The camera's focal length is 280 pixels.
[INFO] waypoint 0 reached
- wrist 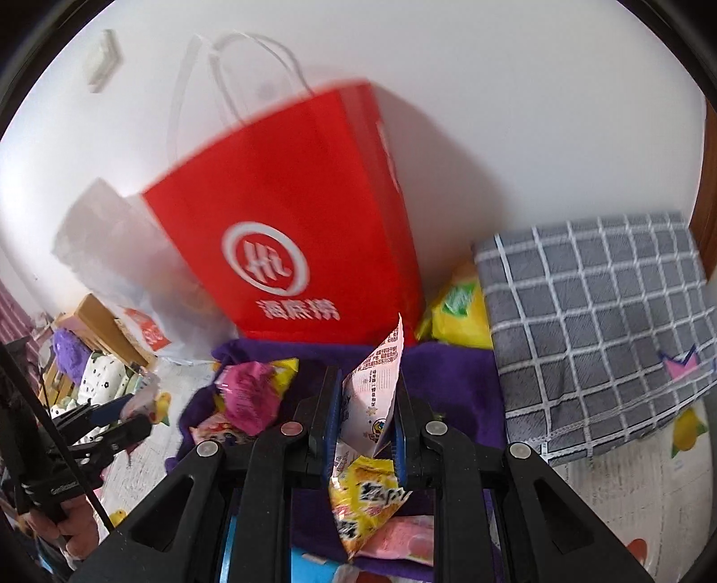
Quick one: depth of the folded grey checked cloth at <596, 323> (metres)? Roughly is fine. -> Around 0.20 metres
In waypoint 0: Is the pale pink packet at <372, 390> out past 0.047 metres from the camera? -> Yes
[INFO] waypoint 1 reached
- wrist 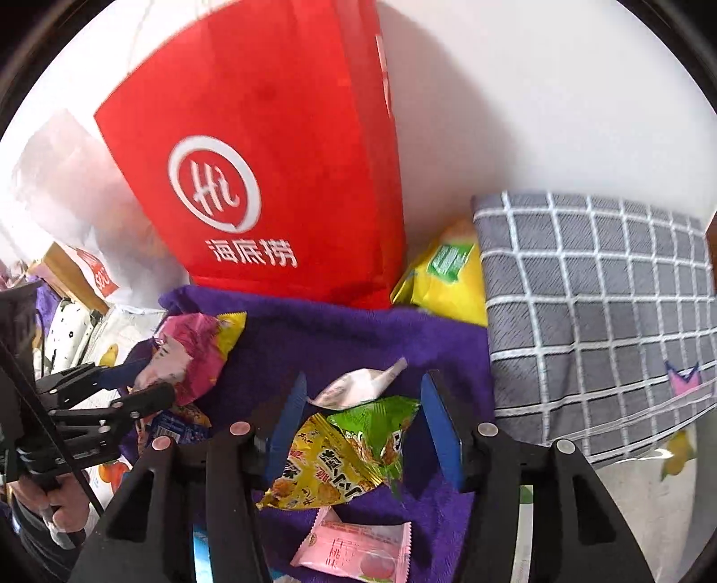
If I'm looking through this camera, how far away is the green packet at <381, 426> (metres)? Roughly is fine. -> Around 0.15 metres
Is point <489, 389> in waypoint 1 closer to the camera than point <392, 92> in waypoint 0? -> Yes
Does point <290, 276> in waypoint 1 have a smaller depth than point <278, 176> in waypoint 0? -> No
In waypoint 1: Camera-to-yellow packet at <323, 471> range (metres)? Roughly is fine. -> Around 0.14 metres
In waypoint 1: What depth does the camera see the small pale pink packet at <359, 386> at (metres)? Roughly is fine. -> Around 0.18 metres
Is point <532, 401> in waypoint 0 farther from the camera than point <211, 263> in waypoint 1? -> No
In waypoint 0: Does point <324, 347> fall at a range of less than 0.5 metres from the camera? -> Yes
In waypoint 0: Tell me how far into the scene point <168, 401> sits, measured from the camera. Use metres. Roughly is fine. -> Around 0.35 metres
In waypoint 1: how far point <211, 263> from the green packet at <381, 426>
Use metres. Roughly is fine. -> Around 0.22 metres
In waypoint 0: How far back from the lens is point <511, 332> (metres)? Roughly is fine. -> Around 0.22 metres
